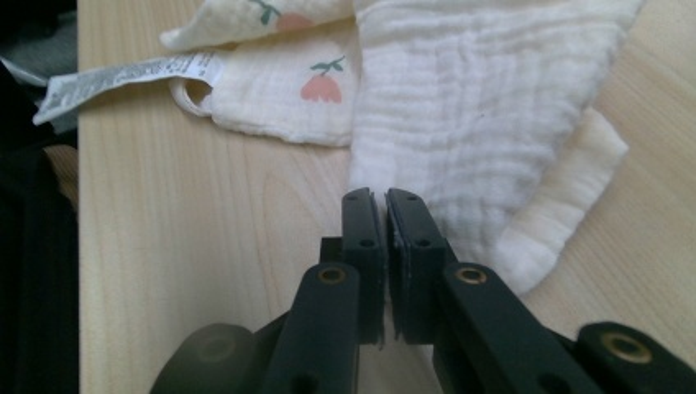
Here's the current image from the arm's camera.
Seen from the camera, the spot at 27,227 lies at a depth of 7.6 in.
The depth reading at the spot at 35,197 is 8.3 in.
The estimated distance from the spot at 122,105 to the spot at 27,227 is 4.0 in.
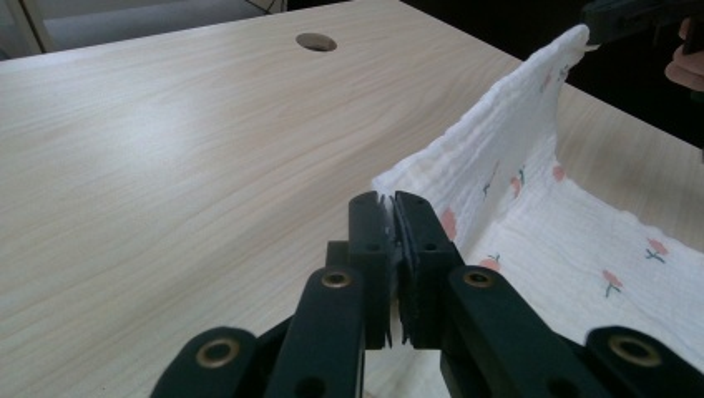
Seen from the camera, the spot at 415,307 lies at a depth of 3.0 in.
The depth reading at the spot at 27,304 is 6.9 in.
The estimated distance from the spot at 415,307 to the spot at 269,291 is 5.6 in.
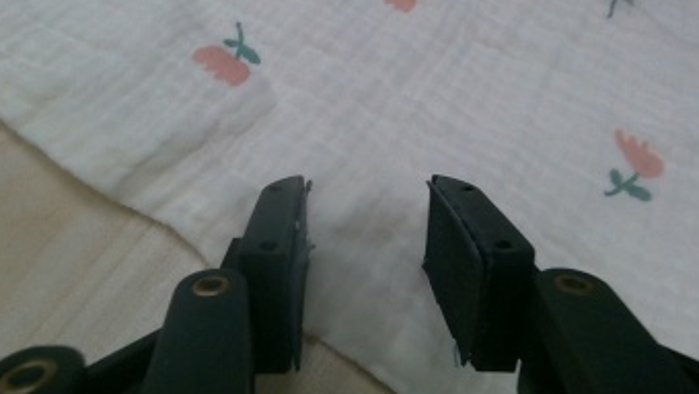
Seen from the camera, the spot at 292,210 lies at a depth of 3.3 in.
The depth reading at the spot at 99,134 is 4.6 in.
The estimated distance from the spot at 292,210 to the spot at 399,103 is 2.8 in.
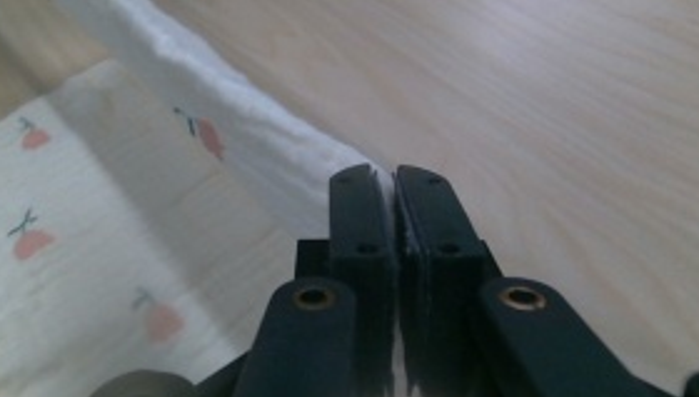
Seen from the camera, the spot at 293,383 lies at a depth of 2.1 in.
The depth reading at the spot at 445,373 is 3.1 in.
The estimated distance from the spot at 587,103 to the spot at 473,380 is 8.9 in.
